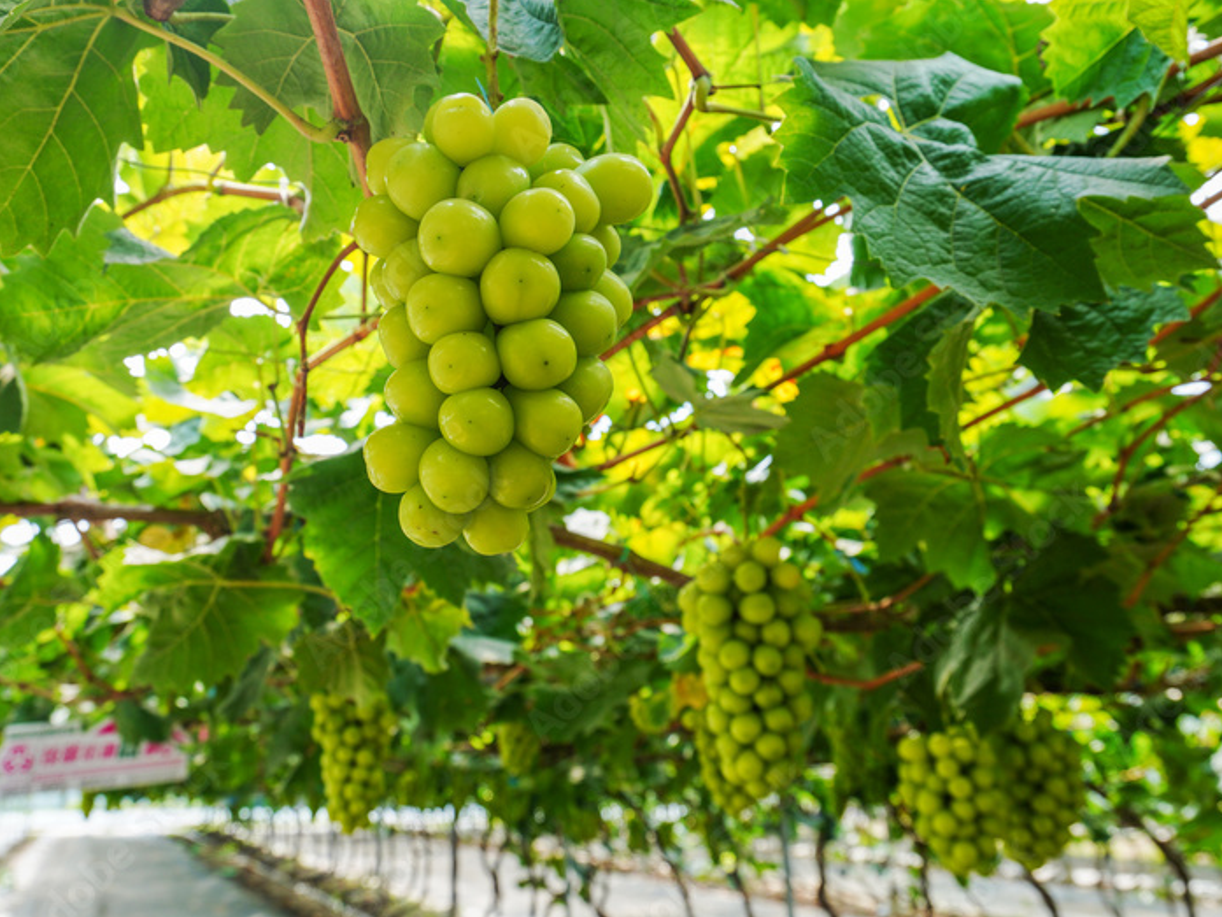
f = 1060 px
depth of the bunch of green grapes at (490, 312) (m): 0.417
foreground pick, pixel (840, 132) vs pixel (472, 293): pixel (472, 293)
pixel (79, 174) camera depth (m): 0.558
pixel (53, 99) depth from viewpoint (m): 0.531
